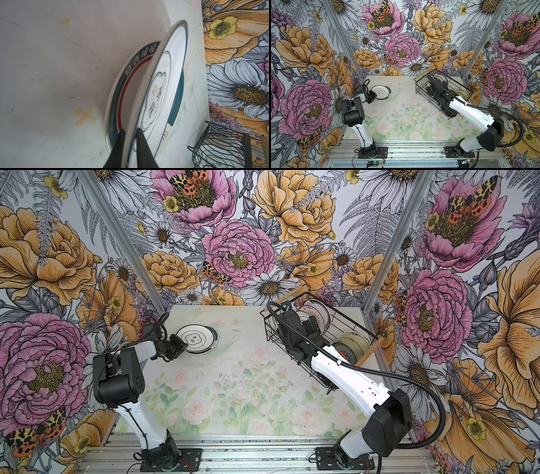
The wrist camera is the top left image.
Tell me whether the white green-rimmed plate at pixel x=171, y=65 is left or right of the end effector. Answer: right
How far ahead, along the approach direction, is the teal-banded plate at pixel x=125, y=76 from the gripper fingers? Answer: 3.6 cm
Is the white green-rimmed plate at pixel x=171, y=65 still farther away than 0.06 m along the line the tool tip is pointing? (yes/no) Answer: yes
